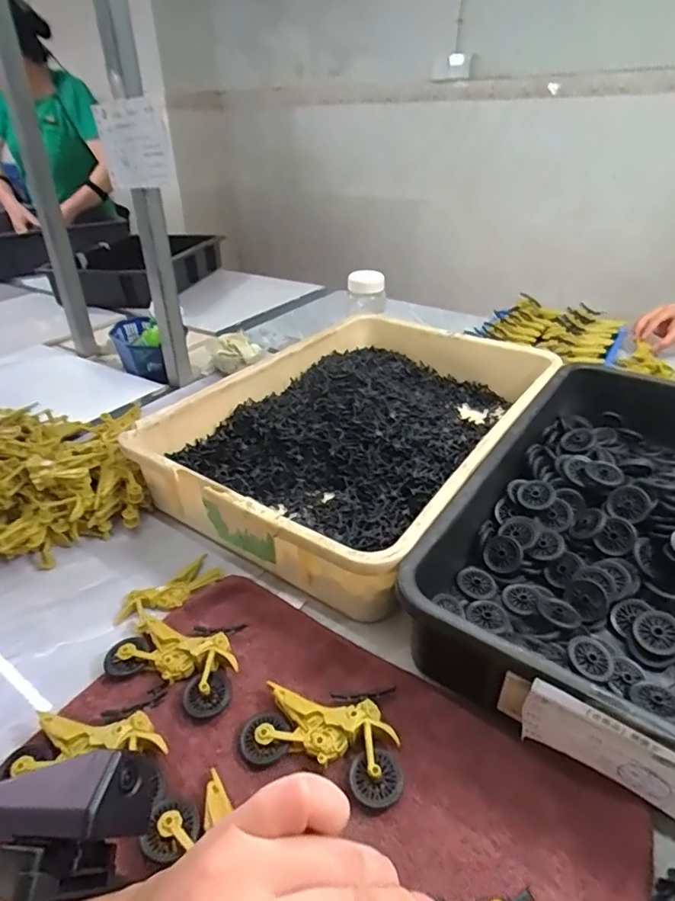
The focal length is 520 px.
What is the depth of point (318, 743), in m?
0.378
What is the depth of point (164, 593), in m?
0.504
